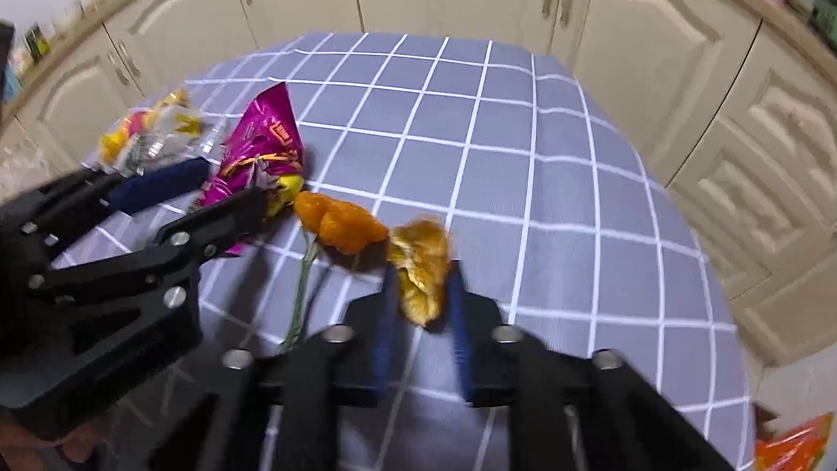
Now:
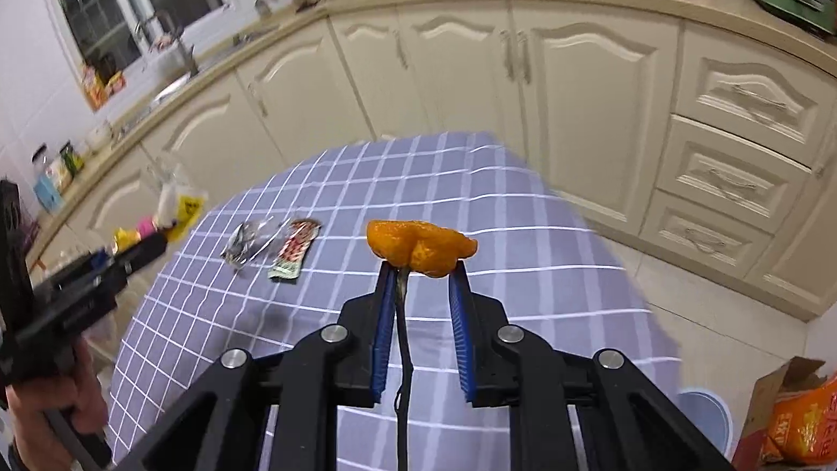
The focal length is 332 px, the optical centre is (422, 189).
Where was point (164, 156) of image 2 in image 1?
[127, 40]
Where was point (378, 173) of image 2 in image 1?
[376, 77]
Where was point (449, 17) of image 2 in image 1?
out of view
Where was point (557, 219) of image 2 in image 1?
[669, 230]
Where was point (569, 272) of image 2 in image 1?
[685, 332]
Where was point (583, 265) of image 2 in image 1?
[701, 321]
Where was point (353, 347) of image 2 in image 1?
on the gripper
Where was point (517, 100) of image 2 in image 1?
[544, 40]
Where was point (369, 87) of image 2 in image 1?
out of view
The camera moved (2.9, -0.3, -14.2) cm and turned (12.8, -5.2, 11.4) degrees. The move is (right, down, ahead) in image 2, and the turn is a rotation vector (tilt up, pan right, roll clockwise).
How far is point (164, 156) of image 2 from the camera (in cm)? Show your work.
Match in image 1: (127, 40)
Lens distortion: too large to triangulate
Depth by eye ≈ 88.2 cm
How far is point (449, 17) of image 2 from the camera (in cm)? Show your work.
Match in image 1: out of view, so can't triangulate
Depth by eye ≈ 82.0 cm
